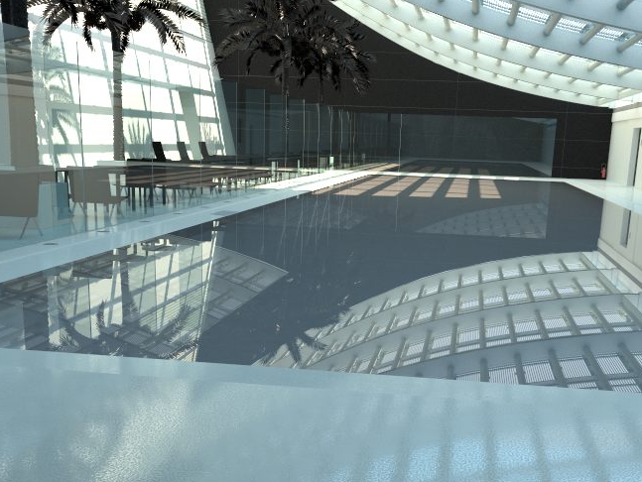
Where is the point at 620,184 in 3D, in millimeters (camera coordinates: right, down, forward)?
(12446, -2294, 36460)

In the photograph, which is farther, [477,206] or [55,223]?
[477,206]

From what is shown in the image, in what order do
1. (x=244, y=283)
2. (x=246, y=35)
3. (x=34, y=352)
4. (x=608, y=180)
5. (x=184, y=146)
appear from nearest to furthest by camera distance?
1. (x=34, y=352)
2. (x=244, y=283)
3. (x=184, y=146)
4. (x=246, y=35)
5. (x=608, y=180)

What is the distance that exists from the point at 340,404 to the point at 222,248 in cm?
741

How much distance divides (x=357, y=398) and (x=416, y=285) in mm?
4556

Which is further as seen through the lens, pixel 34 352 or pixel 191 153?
pixel 191 153

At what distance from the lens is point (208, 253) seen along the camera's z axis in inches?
454

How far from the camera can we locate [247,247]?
12.3 meters

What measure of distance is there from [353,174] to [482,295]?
30.2m

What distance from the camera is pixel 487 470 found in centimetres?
389

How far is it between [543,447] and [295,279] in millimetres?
5609

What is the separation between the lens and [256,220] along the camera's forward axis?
16265 millimetres

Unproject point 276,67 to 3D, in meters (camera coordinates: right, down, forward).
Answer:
(-1.99, -7.66, 40.87)

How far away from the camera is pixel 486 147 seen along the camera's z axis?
4101cm

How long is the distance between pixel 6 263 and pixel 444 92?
34.5m

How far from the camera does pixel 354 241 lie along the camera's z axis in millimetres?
13420

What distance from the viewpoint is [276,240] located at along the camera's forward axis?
13233mm

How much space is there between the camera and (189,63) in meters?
39.6

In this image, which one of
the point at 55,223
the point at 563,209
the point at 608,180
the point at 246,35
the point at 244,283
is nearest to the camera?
the point at 244,283

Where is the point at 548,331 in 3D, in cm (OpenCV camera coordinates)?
(192, 76, 723)

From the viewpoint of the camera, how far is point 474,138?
41068mm

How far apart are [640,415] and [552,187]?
95.1 feet

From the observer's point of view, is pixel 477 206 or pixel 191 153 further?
pixel 477 206
